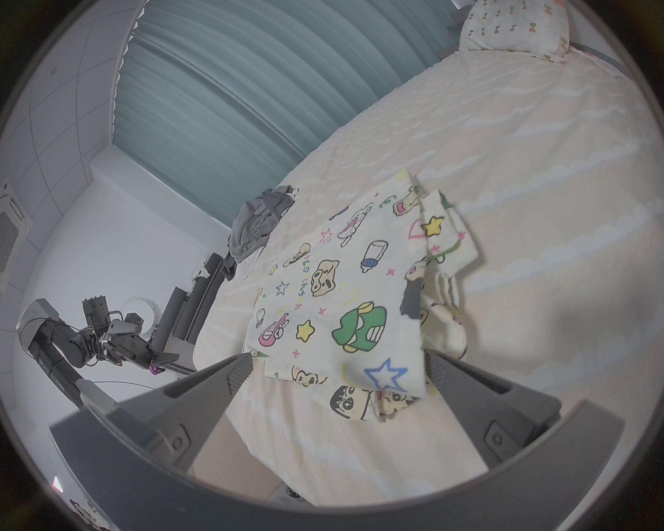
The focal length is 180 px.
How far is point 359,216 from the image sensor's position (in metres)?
0.213

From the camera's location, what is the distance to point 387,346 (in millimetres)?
101

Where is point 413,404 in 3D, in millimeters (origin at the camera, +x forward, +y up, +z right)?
(99, -95, 57)

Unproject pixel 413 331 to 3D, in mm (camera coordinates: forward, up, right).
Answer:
(93, -37, 47)

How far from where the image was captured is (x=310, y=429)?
0.140m

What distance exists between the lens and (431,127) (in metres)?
0.251

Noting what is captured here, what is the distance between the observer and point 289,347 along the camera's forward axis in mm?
163

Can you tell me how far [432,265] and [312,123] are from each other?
1.571 m

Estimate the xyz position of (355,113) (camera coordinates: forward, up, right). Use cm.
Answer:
(107.6, 114.7, 18.1)

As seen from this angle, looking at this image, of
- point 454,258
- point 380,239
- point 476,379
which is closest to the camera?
point 476,379

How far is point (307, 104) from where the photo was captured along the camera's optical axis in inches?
41.65

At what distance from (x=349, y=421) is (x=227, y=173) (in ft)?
7.180

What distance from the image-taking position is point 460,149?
177 mm

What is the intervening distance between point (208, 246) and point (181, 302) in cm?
82.8

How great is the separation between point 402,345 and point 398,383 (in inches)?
0.83

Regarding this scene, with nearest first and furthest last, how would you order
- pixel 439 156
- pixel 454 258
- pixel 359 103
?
pixel 454 258
pixel 439 156
pixel 359 103

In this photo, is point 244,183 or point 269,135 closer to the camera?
point 269,135

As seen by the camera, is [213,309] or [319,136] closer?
[213,309]

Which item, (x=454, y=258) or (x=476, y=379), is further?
(x=454, y=258)

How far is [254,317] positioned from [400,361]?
0.240 m

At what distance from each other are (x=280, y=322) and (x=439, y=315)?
0.163 m

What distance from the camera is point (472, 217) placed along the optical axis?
0.137m

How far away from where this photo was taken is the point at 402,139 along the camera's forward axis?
1.002ft
